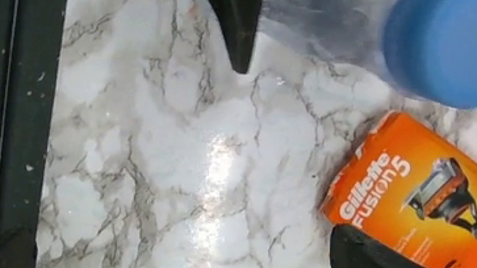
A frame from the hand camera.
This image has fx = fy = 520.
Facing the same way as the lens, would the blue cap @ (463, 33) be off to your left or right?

right

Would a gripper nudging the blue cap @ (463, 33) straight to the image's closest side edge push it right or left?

right

